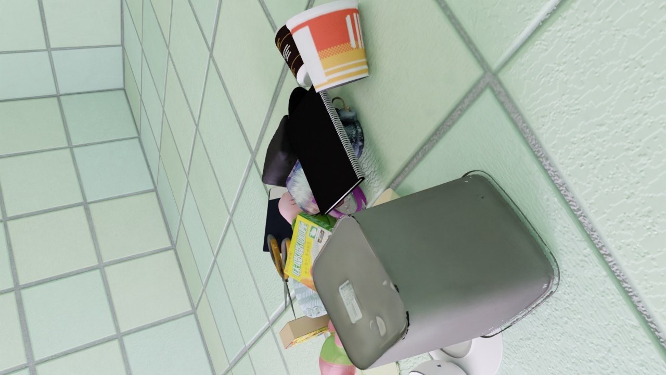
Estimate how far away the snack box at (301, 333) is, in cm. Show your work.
Opposite edges: (280, 337), (329, 318)
Physical size ≈ 12.2 cm
Size in pixels = √((329 − 280)² + (337 − 318)²) = 53 px
Focal length ≈ 480 px
Distance = focal length × physical size ÷ size in pixels = 480 × 12.2 ÷ 53 = 110.5 cm
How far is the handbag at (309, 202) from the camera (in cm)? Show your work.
Opposite edges: (288, 176), (365, 208)
Physical size ≈ 16.4 cm
Size in pixels = √((365 − 288)² + (208 − 176)²) = 83 px
Distance = focal length × physical size ÷ size in pixels = 480 × 16.4 ÷ 83 = 94.8 cm
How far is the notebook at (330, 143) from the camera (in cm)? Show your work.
Opposite edges: (295, 88), (341, 202)
Physical size ≈ 22.7 cm
Size in pixels = √((341 − 295)² + (202 − 88)²) = 123 px
Distance = focal length × physical size ÷ size in pixels = 480 × 22.7 ÷ 123 = 88.6 cm
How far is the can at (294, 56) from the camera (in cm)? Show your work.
Opposite edges: (280, 27), (306, 87)
Physical size ≈ 12.7 cm
Size in pixels = √((306 − 280)² + (87 − 27)²) = 65 px
Distance = focal length × physical size ÷ size in pixels = 480 × 12.7 ÷ 65 = 93.8 cm
